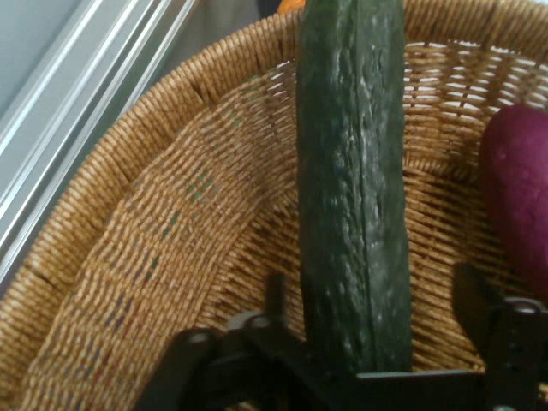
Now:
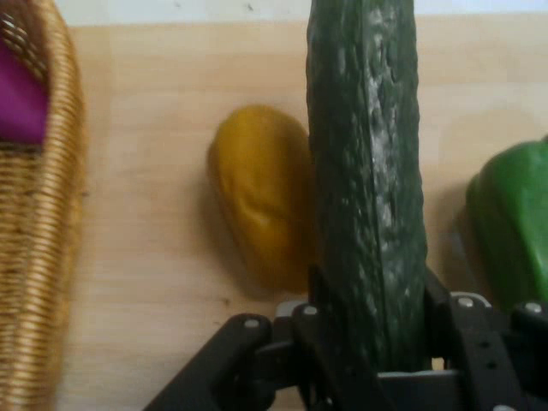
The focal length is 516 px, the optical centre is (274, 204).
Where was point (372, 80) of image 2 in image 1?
moved
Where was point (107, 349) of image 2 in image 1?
out of view
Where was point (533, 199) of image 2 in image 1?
out of view
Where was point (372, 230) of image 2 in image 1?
moved
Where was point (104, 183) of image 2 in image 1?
out of view
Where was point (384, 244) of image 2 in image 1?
moved
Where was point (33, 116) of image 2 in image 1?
out of view
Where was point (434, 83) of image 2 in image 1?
out of view
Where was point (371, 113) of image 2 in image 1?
moved
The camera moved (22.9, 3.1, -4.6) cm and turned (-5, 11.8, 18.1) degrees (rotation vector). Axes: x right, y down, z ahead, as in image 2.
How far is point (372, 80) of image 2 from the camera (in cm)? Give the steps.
Same point in image 1: it moved, so can't triangulate
Depth by eye ≈ 14.5 cm
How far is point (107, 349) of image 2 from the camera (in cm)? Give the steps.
Same point in image 1: out of view, so can't triangulate
Depth by eye ≈ 25.5 cm
